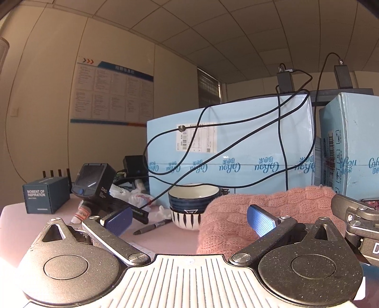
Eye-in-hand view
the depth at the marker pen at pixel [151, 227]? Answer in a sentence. Its depth is about 36.6 cm.
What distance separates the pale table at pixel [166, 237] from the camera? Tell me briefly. Estimated at 33.3 cm.
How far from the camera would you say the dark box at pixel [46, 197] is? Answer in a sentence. It's roughly 39.3 cm from the lens.
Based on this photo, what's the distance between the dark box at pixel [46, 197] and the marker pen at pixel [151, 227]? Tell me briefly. ~34.9 cm
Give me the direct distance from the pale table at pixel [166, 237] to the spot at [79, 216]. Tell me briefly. Straight line: 17.7 cm.
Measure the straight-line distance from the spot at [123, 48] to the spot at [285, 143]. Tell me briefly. Close to 235.5 cm.
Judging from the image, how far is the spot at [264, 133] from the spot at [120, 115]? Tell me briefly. Estimated: 188.7 cm.
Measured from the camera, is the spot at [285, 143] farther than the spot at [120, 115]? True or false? false
